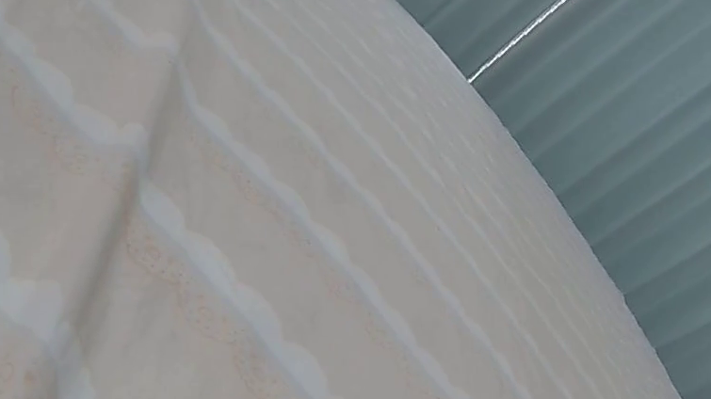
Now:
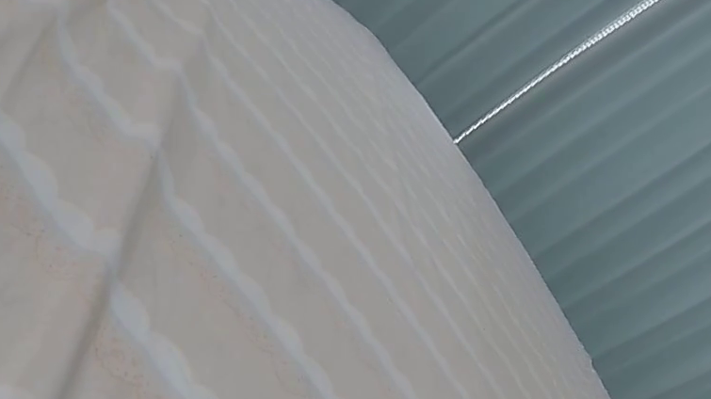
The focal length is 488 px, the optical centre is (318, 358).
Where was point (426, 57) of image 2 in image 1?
[430, 0]
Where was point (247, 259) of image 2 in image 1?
[279, 167]
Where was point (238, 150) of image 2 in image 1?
[258, 66]
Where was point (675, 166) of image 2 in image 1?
[694, 94]
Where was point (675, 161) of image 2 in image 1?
[694, 89]
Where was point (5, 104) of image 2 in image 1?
[11, 16]
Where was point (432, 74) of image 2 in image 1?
[438, 16]
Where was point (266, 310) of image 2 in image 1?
[306, 216]
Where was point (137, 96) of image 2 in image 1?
[149, 13]
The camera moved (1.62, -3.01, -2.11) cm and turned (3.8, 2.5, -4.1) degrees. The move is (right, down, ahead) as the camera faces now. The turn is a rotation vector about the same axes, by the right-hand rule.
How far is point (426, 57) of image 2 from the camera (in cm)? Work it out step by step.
Same point in image 1: (430, 0)
Lens distortion: too large to triangulate
Estimated depth ≈ 123.2 cm
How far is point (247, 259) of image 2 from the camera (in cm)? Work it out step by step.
Same point in image 1: (279, 167)
Lens distortion: too large to triangulate
Estimated depth ≈ 27.8 cm
